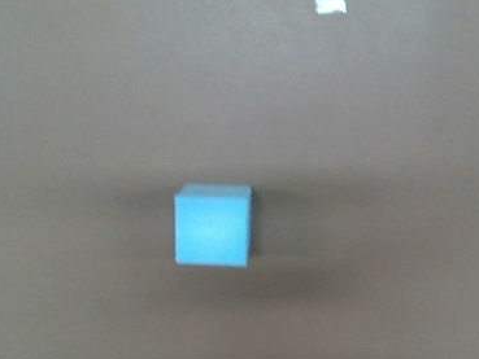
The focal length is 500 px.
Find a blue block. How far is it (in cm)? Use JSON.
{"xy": [212, 224], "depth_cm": 42.2}
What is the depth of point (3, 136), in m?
0.456
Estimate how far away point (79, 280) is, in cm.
49.4
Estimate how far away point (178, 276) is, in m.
0.492
